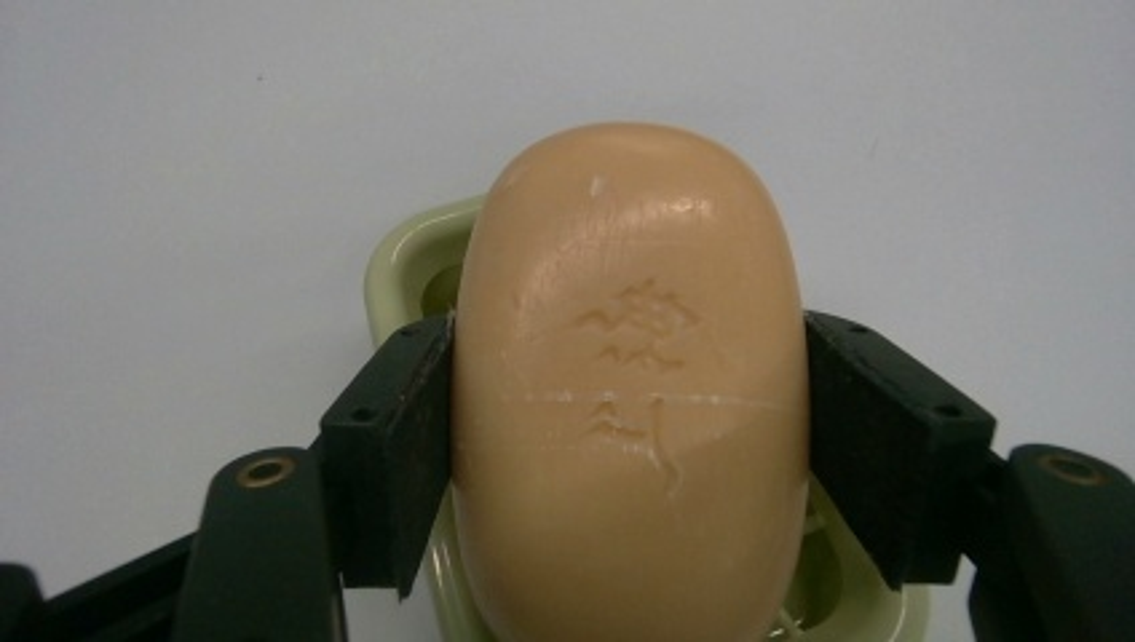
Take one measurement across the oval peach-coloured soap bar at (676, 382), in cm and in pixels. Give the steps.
True size ≈ 5.1 cm
Endpoints: (456, 382), (804, 382)
Size in pixels = 804 - 456 = 348 px
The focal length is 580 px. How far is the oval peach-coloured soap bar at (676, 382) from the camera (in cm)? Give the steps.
Distance from the camera = focal length × true size / size in pixels = 580 × 5.1 / 348 = 8.5 cm
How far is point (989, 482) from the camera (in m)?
0.067
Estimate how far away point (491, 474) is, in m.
0.078
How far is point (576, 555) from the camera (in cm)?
7.4
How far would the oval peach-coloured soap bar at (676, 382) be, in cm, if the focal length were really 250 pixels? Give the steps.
Distance from the camera = focal length × true size / size in pixels = 250 × 5.1 / 348 = 3.7 cm
